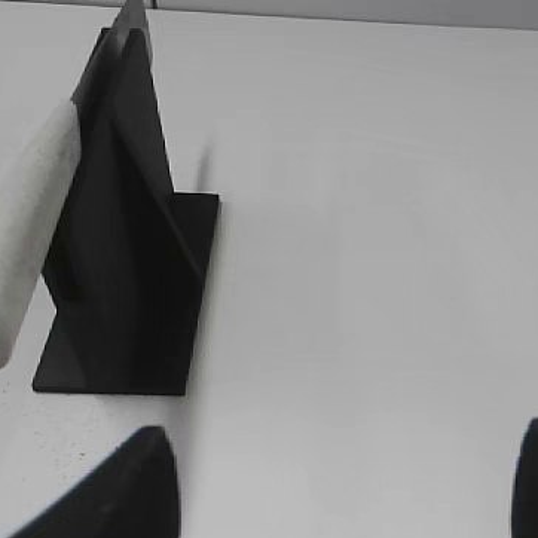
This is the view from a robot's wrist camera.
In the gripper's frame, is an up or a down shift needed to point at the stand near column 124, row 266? down
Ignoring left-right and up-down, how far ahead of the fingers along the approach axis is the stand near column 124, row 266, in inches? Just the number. 9.7
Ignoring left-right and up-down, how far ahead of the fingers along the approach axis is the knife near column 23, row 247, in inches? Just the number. 5.7
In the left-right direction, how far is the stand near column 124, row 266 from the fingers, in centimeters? left by 10.8
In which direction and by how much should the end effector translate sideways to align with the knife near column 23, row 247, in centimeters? left by 11.0
